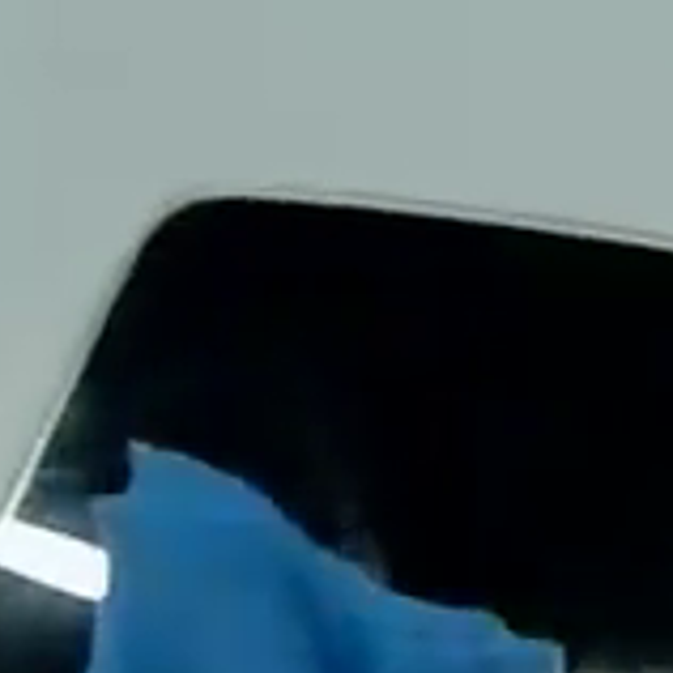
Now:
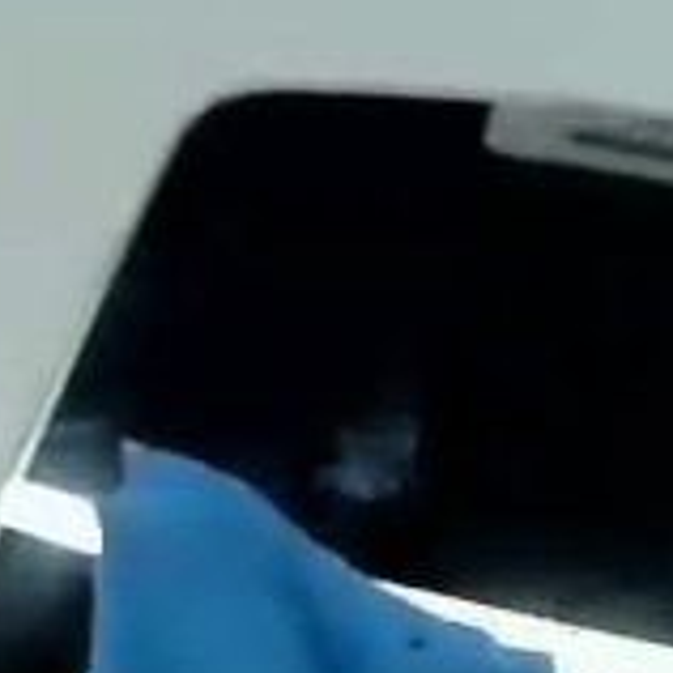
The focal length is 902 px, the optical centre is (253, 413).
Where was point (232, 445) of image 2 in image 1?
hidden
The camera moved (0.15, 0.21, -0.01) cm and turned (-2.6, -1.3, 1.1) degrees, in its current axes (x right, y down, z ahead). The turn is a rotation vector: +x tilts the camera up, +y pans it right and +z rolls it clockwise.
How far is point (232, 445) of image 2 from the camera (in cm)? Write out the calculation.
Match in image 1: hidden, so can't triangulate
Depth ≈ 16.1 cm
